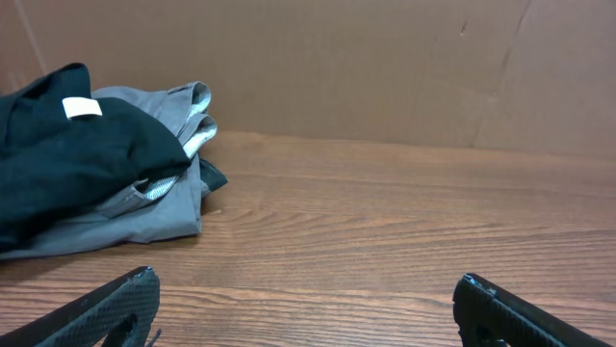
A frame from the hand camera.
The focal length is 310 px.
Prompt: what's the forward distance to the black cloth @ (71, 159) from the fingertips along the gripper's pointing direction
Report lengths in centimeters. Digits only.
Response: 18.9

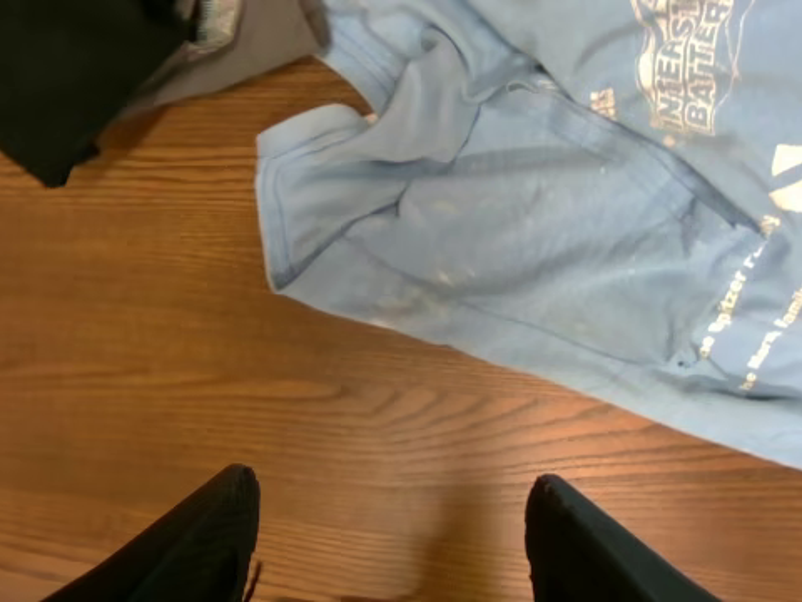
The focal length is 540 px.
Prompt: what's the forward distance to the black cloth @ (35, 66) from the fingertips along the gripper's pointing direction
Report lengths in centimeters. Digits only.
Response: 22.0

